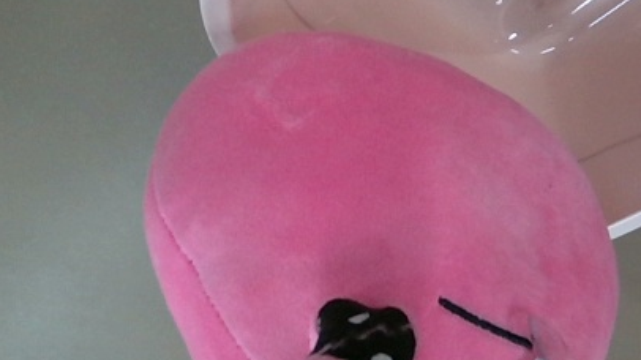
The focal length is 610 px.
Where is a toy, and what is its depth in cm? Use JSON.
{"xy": [329, 168], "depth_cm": 18.6}
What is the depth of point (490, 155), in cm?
20.3
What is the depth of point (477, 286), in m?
0.179
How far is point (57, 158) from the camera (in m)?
0.533
